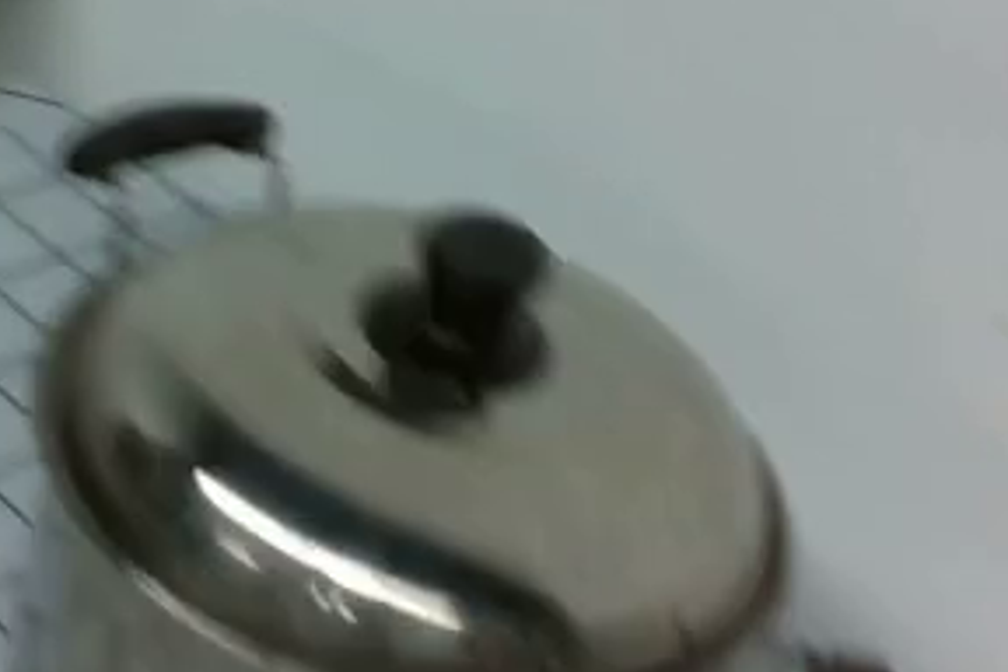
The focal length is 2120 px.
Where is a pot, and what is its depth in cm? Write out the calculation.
Position in the image: (407, 505)
Edges: (47, 503), (775, 598)
Apparent size = sqrt((775 - 47)^2 + (598 - 503)^2) = 734 px
Physical size: about 20.6 cm
Depth = focal length * physical size / apparent size = 2120 * 20.6 / 734 = 59.5 cm
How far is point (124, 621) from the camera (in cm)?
58.2
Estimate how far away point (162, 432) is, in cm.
57.7
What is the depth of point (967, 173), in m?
0.72
